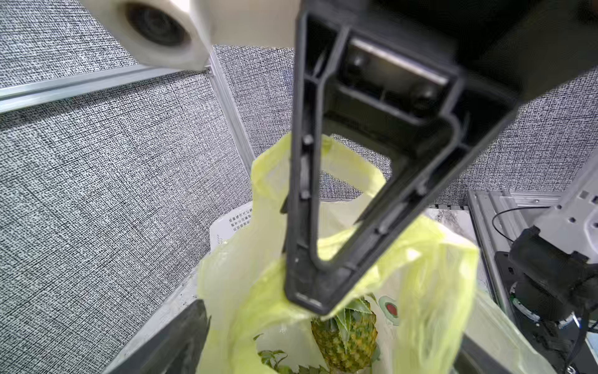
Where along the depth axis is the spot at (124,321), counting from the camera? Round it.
About 48 centimeters

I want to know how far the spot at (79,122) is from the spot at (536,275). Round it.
About 80 centimeters

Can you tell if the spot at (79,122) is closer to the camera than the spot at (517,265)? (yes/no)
No

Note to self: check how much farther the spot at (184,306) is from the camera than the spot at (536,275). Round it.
About 22 centimeters

